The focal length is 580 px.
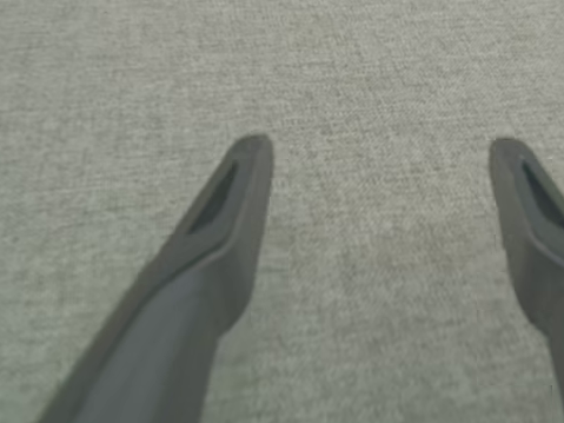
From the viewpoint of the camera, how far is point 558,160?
13.1cm

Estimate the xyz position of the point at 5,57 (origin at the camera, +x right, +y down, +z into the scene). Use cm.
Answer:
(-7.2, -4.1, 16.2)

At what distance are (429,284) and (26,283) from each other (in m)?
0.08

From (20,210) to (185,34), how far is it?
0.07 metres

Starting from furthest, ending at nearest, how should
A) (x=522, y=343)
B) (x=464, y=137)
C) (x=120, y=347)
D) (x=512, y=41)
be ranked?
(x=512, y=41), (x=464, y=137), (x=522, y=343), (x=120, y=347)

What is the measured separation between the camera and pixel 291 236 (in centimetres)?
12.3

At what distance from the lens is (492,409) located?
0.10 metres

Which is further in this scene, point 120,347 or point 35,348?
point 35,348

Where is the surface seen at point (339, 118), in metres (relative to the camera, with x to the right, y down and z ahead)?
(0.014, -0.023, 0.143)

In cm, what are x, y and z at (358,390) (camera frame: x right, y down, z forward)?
(1.4, 3.1, 10.5)

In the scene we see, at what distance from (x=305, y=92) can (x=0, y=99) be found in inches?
2.89

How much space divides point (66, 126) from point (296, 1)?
0.07m

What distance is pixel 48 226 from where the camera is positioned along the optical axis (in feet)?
0.42

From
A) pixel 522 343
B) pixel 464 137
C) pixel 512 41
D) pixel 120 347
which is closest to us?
pixel 120 347

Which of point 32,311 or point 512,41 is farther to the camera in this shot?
point 512,41

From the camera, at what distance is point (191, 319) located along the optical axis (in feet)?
0.26

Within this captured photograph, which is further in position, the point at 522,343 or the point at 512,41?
the point at 512,41

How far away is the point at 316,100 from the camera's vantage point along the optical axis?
0.481 feet

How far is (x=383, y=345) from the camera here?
109 millimetres

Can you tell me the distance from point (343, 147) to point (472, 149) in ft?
0.10

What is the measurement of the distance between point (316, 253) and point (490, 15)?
0.10 meters

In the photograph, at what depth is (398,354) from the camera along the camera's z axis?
0.11 m

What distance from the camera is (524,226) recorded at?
3.07 inches
